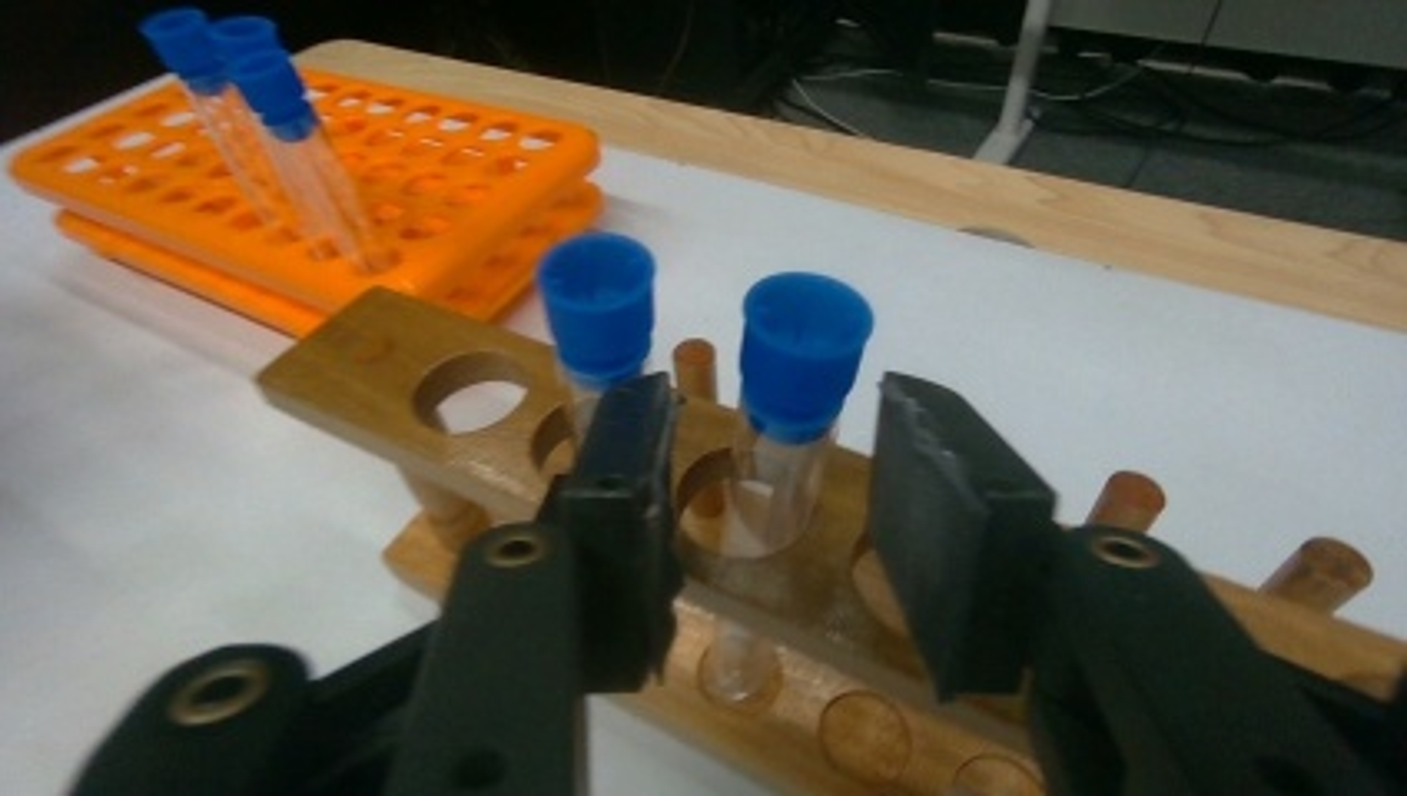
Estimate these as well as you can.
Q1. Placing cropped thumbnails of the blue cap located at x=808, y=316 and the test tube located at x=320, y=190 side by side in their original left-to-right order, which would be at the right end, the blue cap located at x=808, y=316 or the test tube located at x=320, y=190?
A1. the blue cap

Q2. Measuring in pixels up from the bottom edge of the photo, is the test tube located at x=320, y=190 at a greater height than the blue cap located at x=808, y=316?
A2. yes

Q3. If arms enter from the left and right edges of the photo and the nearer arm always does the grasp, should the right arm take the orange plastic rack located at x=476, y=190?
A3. no

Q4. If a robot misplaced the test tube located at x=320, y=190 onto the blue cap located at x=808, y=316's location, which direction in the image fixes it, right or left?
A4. left

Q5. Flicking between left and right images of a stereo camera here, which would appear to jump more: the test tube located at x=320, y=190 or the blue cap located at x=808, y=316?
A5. the blue cap

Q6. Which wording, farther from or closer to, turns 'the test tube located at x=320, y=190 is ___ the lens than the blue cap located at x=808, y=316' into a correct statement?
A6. farther from

